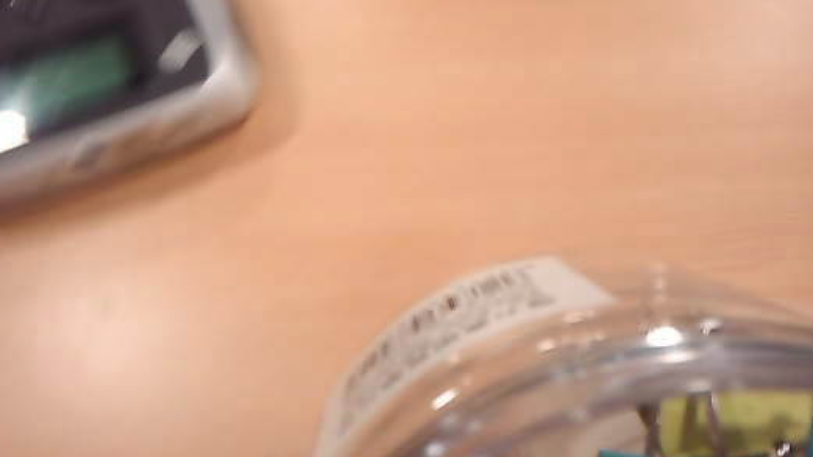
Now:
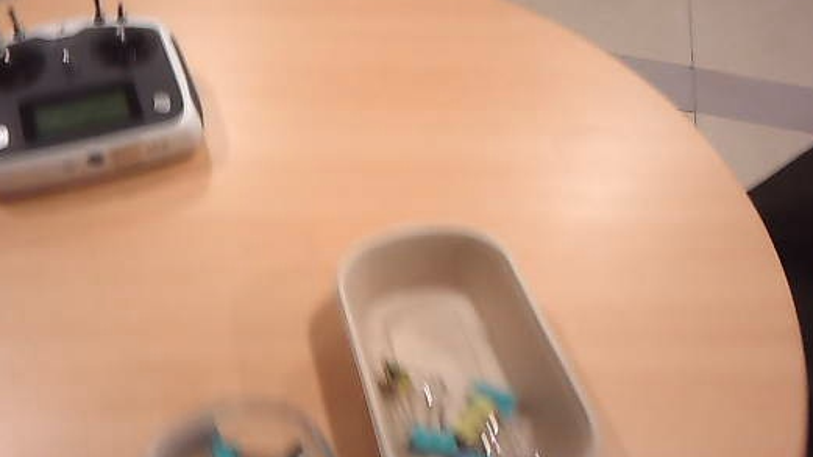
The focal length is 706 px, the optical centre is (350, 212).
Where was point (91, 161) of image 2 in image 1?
[75, 166]
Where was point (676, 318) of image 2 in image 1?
out of view
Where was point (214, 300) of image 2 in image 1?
[284, 403]
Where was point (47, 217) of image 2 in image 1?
[37, 252]
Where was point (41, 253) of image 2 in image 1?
[28, 318]
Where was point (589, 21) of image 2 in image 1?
out of view
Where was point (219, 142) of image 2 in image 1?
[282, 96]
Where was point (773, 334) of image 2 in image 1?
out of view
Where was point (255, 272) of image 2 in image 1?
[348, 344]
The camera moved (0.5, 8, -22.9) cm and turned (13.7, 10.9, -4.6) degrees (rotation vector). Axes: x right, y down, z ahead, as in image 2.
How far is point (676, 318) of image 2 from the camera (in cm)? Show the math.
Match in image 1: out of view, so can't triangulate
Estimated depth ≈ 47.8 cm
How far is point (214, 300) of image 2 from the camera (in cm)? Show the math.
Match in image 1: (284, 403)
Lens distortion: small
Without the rotation = (284, 403) rotated by (-13.7, -10.9, 4.6) degrees = (104, 601)
Disparity in y = 601 - 300 = 301 px
Pixels from centre = 601 - 212 = 389 px
Depth = (focal length * move down - pixels from centre * move ahead) / disparity = (706 * 8 - 389 * (-22.9)) / 301 = (5648 - (-8908.1)) / 301 = 14556.1 / 301 = 48.4 cm
